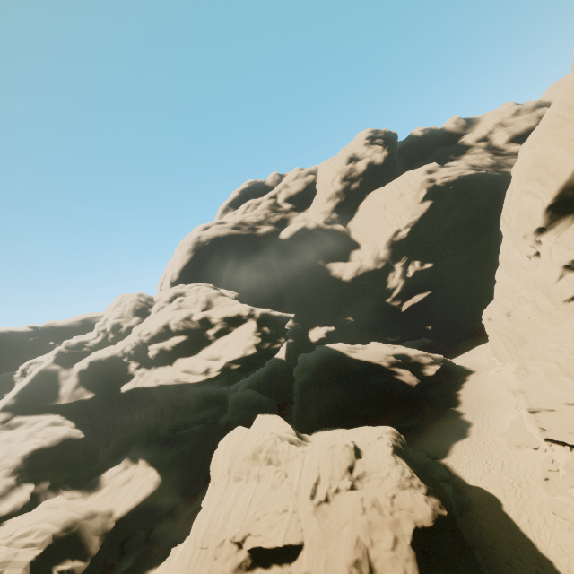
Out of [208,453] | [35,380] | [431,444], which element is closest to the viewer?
[431,444]

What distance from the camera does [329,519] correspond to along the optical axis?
47.0 ft

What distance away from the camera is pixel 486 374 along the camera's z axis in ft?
116

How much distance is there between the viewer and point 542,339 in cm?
2406

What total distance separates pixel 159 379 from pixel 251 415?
1705cm

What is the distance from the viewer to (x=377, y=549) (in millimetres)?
12625

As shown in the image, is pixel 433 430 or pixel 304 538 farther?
pixel 433 430

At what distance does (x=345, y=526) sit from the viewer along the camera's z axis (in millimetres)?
13805

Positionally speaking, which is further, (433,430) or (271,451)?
(433,430)

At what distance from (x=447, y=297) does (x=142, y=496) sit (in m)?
64.1

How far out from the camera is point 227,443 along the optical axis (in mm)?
21781

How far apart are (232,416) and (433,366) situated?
28888 mm

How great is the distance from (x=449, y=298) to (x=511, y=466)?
49.0 m

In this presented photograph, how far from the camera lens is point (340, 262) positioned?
7800 cm

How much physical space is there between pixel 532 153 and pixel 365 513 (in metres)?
32.1

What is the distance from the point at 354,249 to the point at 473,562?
2681 inches

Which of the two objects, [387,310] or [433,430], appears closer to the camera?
[433,430]

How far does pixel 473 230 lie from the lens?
62.9 metres

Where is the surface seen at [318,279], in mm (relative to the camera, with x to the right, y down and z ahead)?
(8646, -2070, 77938)

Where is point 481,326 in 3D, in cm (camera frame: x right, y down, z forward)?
(4184, 841, 6184)

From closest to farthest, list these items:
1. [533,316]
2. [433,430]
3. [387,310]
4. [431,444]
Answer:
[431,444]
[433,430]
[533,316]
[387,310]

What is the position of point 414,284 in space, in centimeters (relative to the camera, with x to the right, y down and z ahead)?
(2964, -52, 6656)

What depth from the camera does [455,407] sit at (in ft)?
101
